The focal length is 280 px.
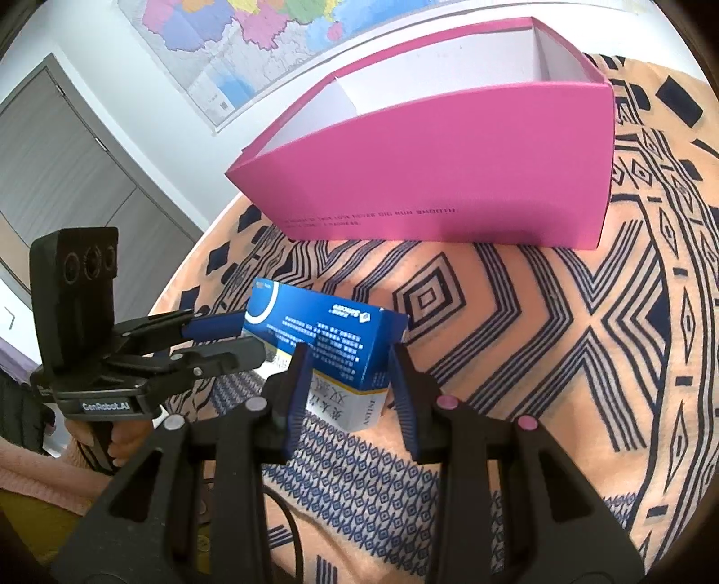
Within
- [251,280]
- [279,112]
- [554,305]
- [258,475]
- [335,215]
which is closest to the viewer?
[258,475]

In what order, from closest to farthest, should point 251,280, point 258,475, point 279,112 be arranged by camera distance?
point 258,475 → point 251,280 → point 279,112

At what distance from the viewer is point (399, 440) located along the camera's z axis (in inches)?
4.83

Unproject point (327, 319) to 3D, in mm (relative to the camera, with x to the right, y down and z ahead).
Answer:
(-10, 17, 130)

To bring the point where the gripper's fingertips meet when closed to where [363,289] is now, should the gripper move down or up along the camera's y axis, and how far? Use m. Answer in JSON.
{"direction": "up", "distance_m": 0.031}

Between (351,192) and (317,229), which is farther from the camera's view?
(317,229)

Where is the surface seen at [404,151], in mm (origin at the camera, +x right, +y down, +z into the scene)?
(30, -69, 134)

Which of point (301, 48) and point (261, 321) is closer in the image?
point (261, 321)

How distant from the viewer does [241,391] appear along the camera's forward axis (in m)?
0.199

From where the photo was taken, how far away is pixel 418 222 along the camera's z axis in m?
0.182

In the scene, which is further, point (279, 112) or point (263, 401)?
point (279, 112)

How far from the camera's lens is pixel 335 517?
108mm

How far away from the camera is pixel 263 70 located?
40.5cm

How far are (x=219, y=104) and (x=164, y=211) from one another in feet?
2.900

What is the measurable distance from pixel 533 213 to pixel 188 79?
79.4 cm

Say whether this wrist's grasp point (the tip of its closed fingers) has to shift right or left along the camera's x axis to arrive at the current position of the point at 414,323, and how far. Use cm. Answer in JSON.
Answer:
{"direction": "right", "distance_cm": 3.9}

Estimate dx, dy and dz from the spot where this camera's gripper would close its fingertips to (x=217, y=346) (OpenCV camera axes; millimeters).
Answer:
(-70, -3, 1)

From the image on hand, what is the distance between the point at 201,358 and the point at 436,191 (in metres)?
0.158

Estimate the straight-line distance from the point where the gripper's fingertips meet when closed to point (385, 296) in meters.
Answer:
0.067

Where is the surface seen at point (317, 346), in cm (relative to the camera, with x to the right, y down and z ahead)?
(-1.5, 3.1, 13.0)

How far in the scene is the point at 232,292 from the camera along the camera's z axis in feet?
0.974

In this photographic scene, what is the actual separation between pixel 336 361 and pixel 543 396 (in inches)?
3.99

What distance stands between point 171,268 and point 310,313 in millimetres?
1427

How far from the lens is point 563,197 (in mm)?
106

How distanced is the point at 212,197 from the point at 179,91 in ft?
1.808

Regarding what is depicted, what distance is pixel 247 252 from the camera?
336mm

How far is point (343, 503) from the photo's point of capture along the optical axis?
0.367 feet
